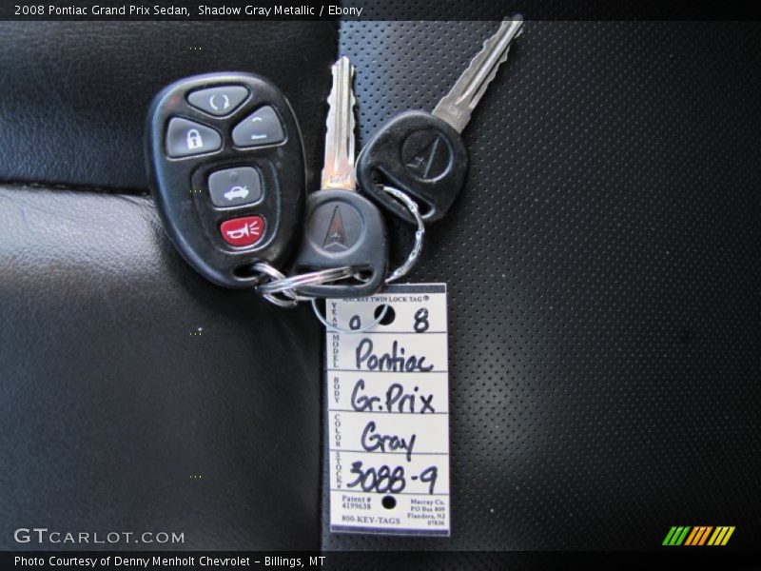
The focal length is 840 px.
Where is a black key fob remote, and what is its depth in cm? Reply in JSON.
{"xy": [226, 172], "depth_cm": 24.3}
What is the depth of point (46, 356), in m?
0.253
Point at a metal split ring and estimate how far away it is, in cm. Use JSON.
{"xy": [304, 281], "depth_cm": 24.1}
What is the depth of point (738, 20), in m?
0.286
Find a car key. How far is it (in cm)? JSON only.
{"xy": [341, 206], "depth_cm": 25.3}
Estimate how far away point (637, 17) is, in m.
0.280
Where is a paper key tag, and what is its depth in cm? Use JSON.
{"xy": [390, 413], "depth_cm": 26.4}
